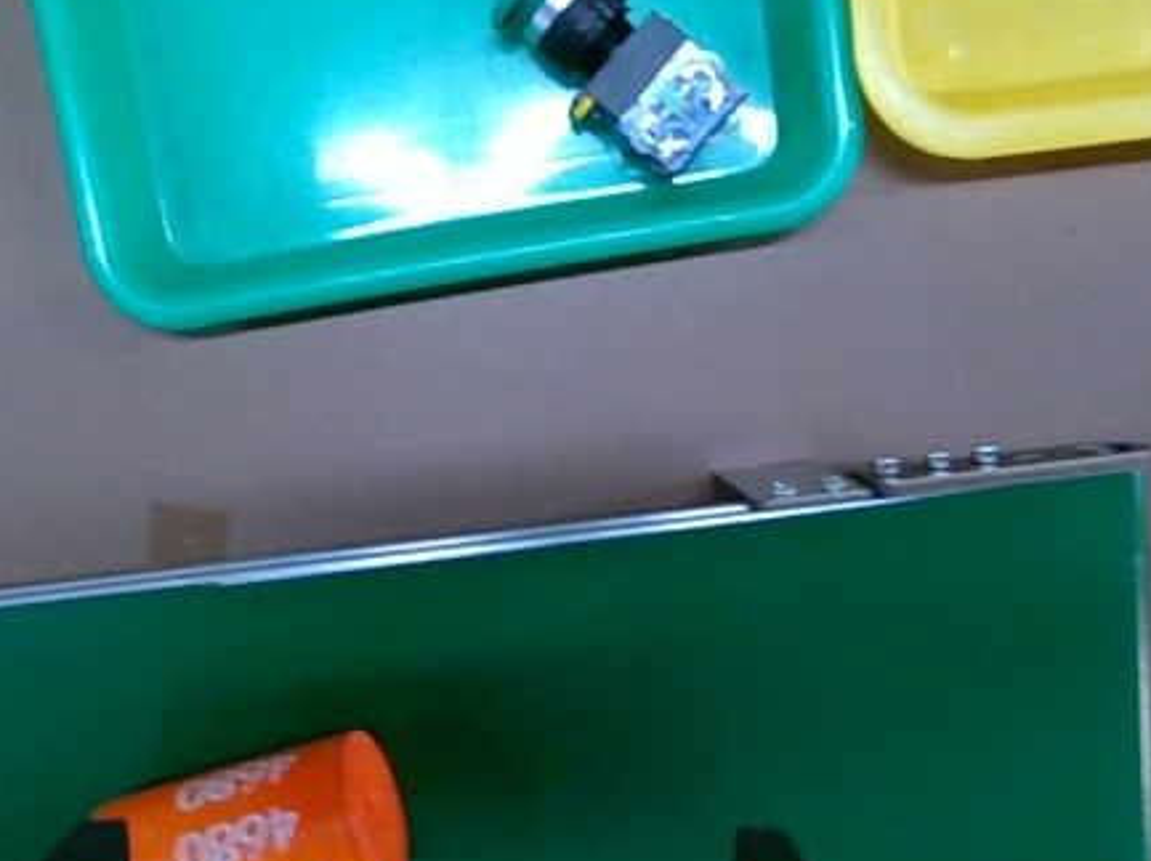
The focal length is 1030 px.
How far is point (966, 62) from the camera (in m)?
0.336
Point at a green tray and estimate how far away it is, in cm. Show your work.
Location: (304, 128)
Edges: (52, 88), (843, 4)
Span in pixels = √((843 − 52)² + (88 − 4)²) = 795 px
Real span ≈ 25.0 cm
Depth = focal length × real span ÷ span in pixels = 1030 × 25.0 ÷ 795 = 32.4 cm
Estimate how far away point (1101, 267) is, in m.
0.346
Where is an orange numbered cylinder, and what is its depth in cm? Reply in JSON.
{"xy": [251, 846], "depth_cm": 27.5}
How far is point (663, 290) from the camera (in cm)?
35.4
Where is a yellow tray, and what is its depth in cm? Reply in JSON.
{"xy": [1024, 25], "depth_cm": 33.4}
